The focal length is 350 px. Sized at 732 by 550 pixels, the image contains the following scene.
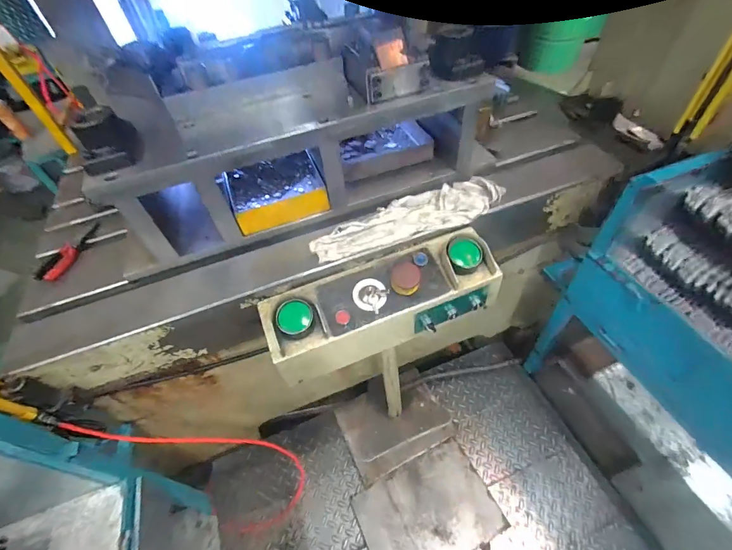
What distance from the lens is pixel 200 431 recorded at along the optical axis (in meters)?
1.062

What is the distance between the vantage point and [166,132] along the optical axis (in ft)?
2.998

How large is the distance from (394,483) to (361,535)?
0.185 metres

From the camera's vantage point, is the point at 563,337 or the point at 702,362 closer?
the point at 702,362

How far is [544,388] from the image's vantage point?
1.465m

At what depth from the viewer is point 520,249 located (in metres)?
0.975

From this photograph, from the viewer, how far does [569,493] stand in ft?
4.075

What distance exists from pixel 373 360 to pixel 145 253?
775mm

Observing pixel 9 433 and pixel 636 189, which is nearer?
pixel 9 433

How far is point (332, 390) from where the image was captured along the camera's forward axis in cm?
125.8

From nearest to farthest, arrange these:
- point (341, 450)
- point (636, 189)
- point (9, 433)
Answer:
1. point (9, 433)
2. point (636, 189)
3. point (341, 450)

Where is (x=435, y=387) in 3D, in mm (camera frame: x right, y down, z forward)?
(288, 467, 1465)

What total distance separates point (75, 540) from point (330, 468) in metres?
0.728

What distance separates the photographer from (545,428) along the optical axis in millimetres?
1389

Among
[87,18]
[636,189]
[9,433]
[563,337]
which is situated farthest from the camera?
[563,337]

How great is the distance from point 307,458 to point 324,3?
1420 millimetres

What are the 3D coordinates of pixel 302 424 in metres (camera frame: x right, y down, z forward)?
(-0.247, 0.586, 1.380)

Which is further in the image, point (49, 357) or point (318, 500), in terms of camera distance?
point (318, 500)

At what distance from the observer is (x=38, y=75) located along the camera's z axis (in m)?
1.133

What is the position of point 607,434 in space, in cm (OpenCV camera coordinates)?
(99.3, 65.7, 144.9)

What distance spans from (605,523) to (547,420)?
0.346 meters

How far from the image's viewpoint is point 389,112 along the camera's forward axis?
0.731m

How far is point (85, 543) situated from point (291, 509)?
0.608 m
